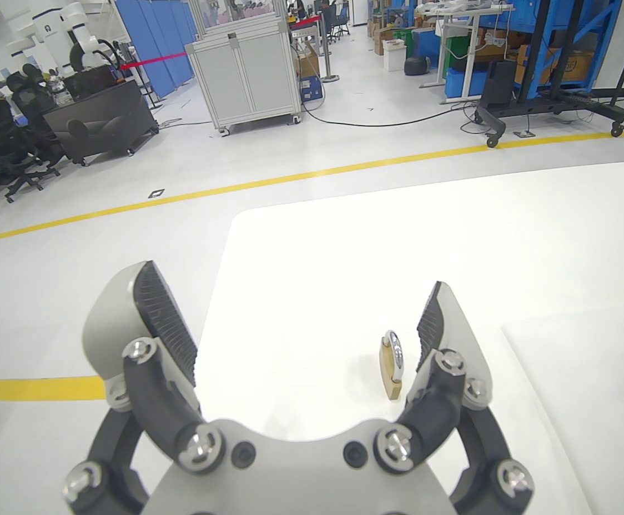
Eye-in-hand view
<question>How far into the scene is the padlock at pixel (392, 365), counting from the camera?</question>
<answer>Looks like 20 centimetres.</answer>
<question>Judging from the image, how far is the padlock at pixel (392, 365) from point (101, 96)?</question>
<answer>roughly 401 centimetres</answer>
<question>Which one is closer up, point (131, 57) or point (75, 208)?</question>
<answer>Pretty sure it's point (75, 208).</answer>
<question>Is point (386, 280) nearer to the camera than point (101, 96), or the other way round?</question>
<answer>The closer one is point (386, 280).</answer>
